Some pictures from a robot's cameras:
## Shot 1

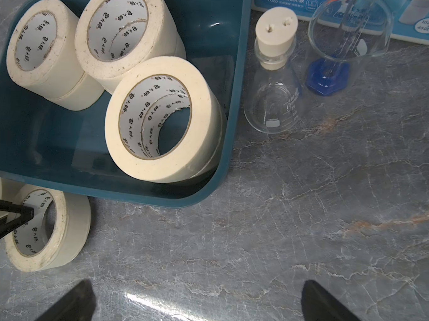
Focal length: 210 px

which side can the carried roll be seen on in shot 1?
left
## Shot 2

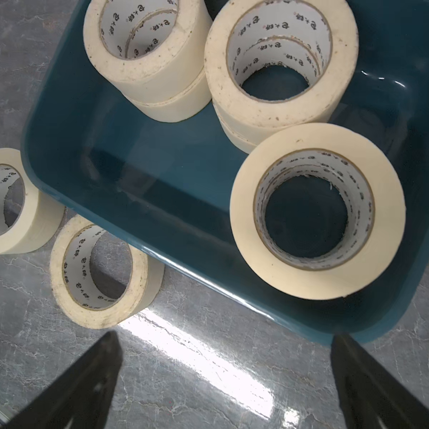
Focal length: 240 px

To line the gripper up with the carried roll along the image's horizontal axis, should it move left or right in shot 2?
left
